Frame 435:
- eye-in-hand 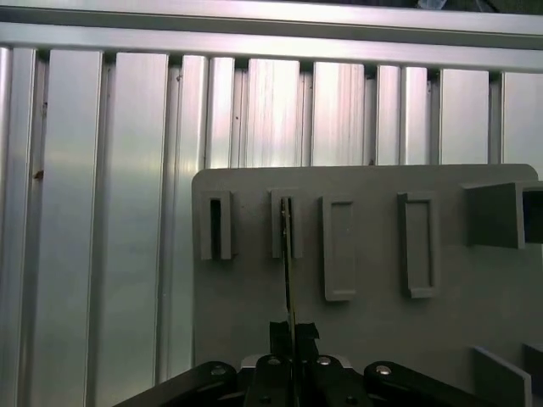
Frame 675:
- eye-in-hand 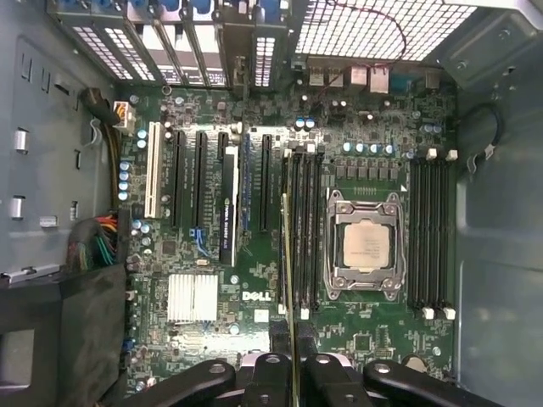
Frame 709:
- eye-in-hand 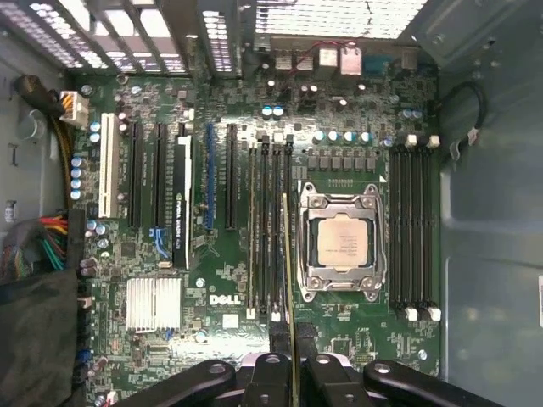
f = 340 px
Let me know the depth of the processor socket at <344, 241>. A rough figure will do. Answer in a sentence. The distance between the lens and the processor socket at <344, 241> is 0.29 metres.
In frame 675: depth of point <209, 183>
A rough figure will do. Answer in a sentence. Along the camera's viewing axis, point <209, 183> is 0.31 metres out.
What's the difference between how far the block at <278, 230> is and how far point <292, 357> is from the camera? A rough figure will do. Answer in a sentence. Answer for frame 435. The block at <278, 230> is farther from the camera than point <292, 357> by 0.06 metres.
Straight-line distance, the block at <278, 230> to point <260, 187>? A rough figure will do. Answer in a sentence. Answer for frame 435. Going straight from the block at <278, 230> to point <260, 187> covers 0.03 metres.
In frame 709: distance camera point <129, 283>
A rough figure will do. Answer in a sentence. The range from the camera to point <129, 283> is 0.28 metres.
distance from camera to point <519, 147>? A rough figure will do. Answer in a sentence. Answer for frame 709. The picture puts point <519, 147> at a depth of 0.22 metres.
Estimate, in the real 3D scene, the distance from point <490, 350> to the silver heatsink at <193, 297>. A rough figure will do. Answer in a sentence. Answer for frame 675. Between point <490, 350> and the silver heatsink at <193, 297>, the distance is 0.26 metres.
